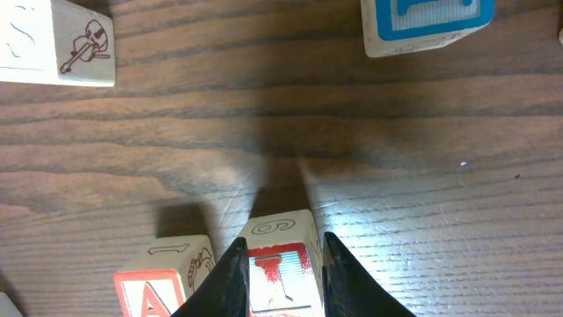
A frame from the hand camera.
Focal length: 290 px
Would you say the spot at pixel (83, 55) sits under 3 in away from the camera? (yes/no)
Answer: no
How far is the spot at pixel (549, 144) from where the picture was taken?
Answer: 4.1 in
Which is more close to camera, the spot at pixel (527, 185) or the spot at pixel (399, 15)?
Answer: the spot at pixel (399, 15)
